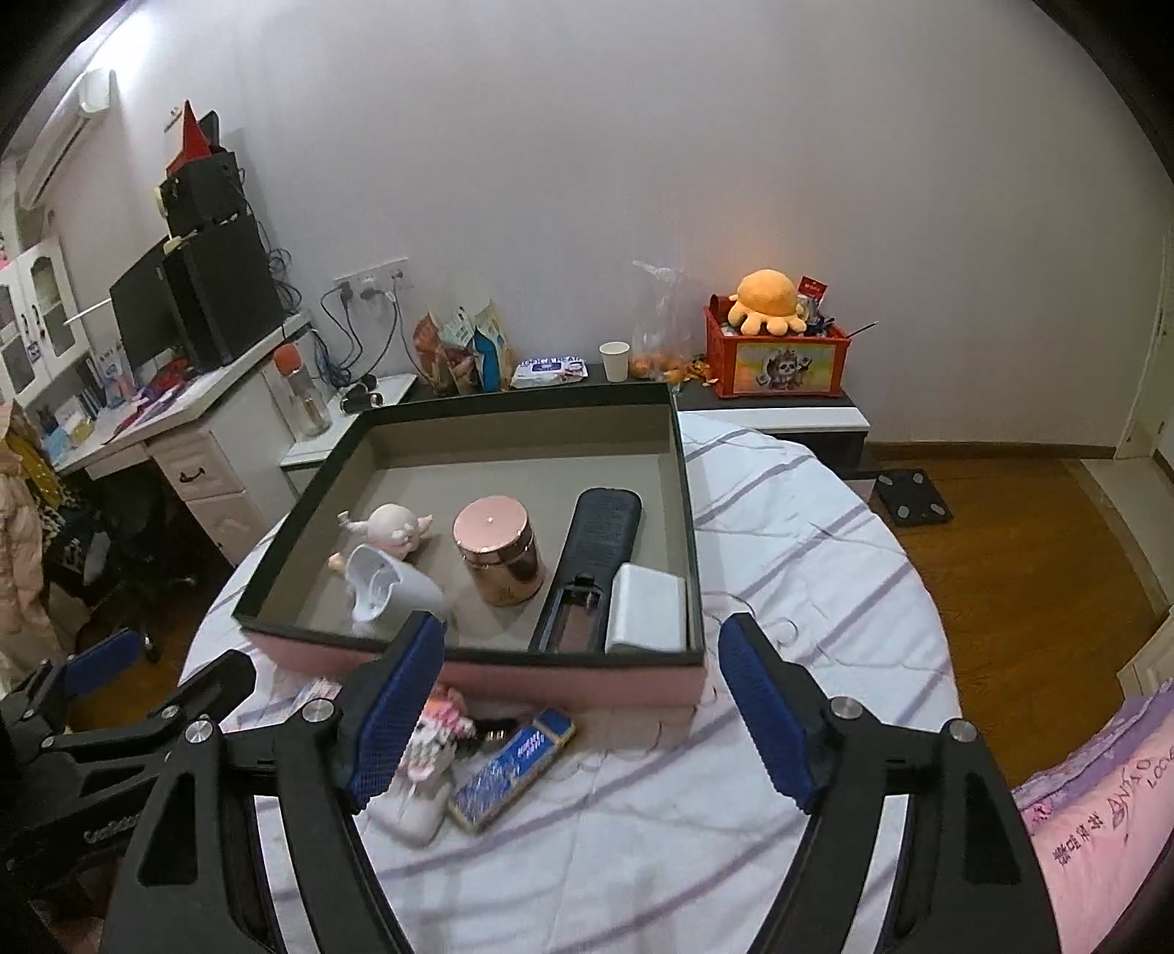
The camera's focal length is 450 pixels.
spatial distance the black remote at (x=601, y=538) to the striped white bedspread at (x=658, y=839) (inches) = 7
the black remote depth estimate (inches) = 11
